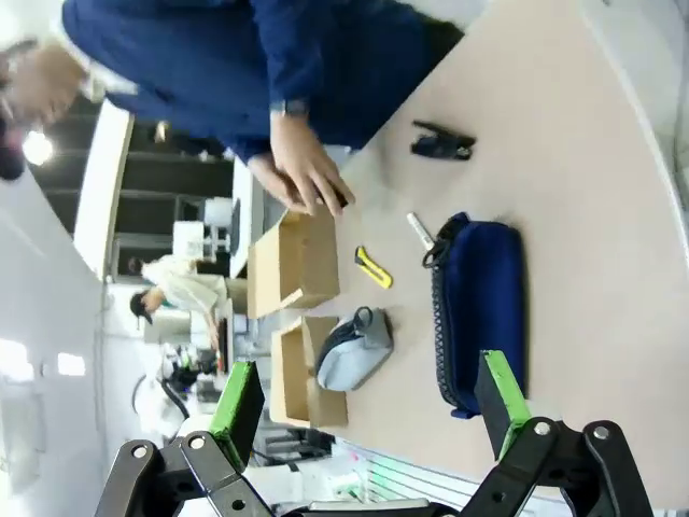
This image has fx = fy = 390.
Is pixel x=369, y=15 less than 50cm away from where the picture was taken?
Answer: nope
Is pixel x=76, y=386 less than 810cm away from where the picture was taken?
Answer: yep
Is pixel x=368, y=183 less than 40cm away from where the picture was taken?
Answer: nope
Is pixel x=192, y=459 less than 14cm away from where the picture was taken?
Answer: yep
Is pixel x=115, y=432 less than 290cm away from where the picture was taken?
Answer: nope
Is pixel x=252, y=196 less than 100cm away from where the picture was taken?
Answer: nope
